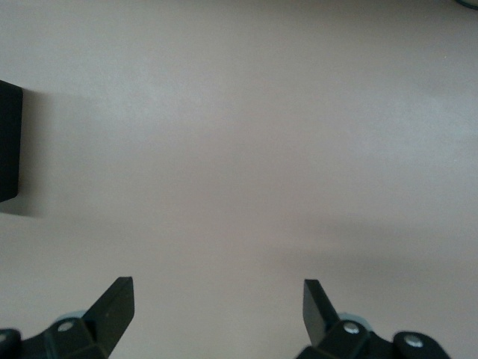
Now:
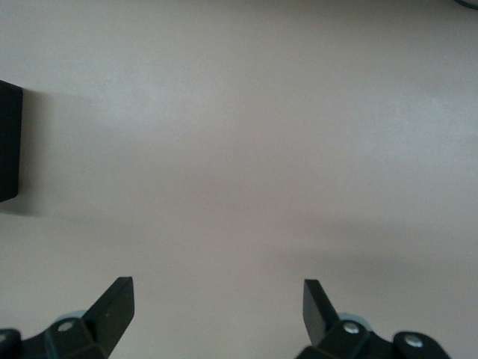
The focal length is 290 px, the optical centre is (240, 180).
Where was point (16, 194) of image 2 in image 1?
[16, 194]
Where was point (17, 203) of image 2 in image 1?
[17, 203]
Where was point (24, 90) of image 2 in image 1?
[24, 90]
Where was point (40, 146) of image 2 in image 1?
[40, 146]
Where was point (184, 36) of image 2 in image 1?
[185, 36]
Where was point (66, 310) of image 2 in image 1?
[66, 310]
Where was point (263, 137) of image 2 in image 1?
[263, 138]
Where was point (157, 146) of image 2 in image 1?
[157, 147]
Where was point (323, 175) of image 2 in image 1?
[323, 175]
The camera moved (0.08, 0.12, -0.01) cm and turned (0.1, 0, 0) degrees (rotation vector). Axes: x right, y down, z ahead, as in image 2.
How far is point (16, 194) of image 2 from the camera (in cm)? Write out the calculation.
Match in image 1: (16, 194)
Lens distortion: small
With the camera's turn undone = (16, 194) rotated by (-0.1, 0, 0) degrees = (16, 195)
Parallax in y = 195 - 194 = 1 px, too small to triangulate
Depth: about 58.9 cm
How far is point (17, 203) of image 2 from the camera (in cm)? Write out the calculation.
Match in image 1: (17, 203)
Lens distortion: small
With the camera's turn undone = (17, 203) rotated by (-0.1, 0, 0) degrees = (17, 204)
Parallax in y = 204 - 203 = 1 px, too small to triangulate
Depth: about 59.2 cm
